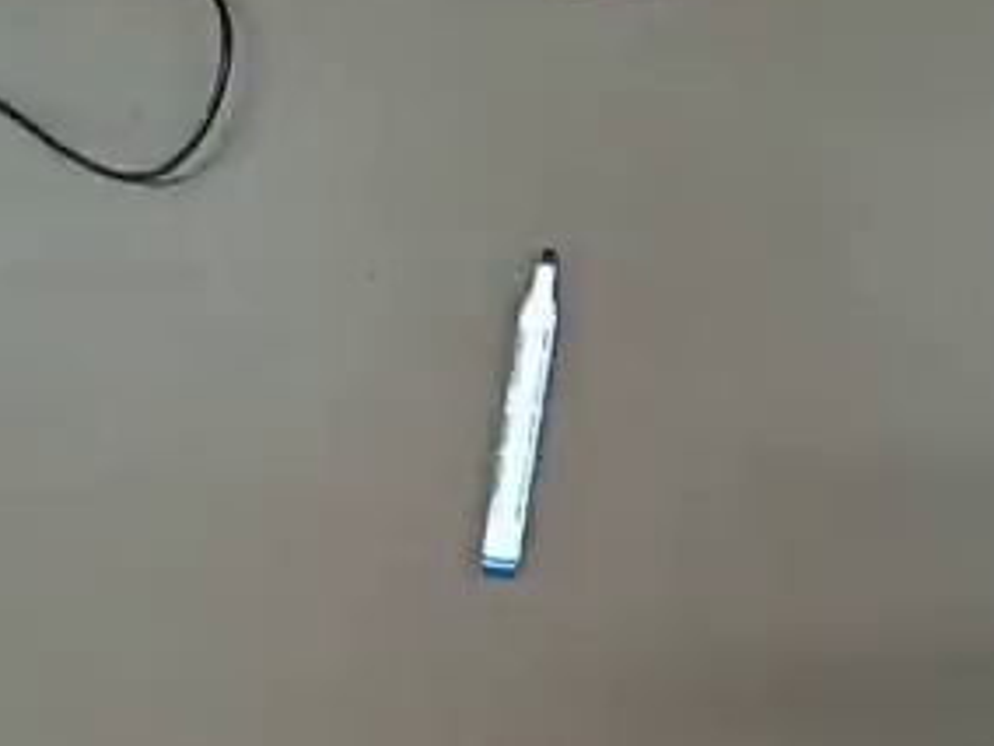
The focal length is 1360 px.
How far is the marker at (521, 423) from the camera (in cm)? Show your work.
Physical span ~ 13.6 cm
Endpoints: (497, 577), (549, 252)
Span in the image = sqrt((549 - 497)**2 + (577 - 252)**2) = 329 px
Distance from the camera = focal length * physical span / span in the image = 1360 * 13.6 / 329 = 56.2 cm
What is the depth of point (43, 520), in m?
0.574
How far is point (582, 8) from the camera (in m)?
0.547
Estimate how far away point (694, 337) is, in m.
0.568
